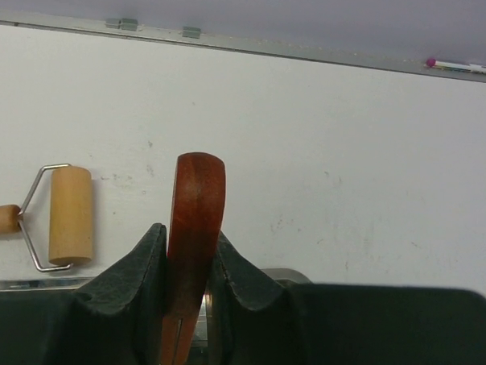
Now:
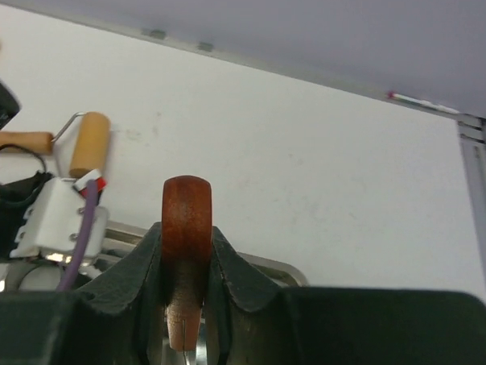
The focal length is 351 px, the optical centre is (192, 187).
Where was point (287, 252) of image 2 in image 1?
hidden
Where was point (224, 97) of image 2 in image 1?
[228, 103]
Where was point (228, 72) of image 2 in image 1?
[228, 66]
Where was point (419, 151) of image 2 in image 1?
[478, 137]
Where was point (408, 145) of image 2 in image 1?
[464, 132]
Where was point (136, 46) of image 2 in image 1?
[103, 48]
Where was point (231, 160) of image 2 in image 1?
[254, 195]
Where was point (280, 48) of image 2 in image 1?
[289, 23]
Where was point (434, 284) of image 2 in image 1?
out of view
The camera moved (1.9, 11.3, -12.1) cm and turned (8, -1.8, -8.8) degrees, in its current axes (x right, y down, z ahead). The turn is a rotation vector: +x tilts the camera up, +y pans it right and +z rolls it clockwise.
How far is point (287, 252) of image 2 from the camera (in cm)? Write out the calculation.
In image 1: hidden, so can't triangulate
Estimated depth ≈ 44.6 cm
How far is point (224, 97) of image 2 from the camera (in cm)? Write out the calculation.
In image 1: (228, 103)
Lens distortion: small
Corrected for the turn = (228, 103) rotated by (-8, 1.8, 8.8) degrees = (247, 160)
Shift in y = 160 − 97 = 63 px
Pixels from centre = 160 − 187 = -27 px
Depth = (focal length × move down − pixels from centre × move ahead) ÷ shift = (351 × 11.3 − (-27) × (-12.1)) ÷ 63 = (3966.3 − 326.7) ÷ 63 = 3639.6 ÷ 63 = 57.8 cm
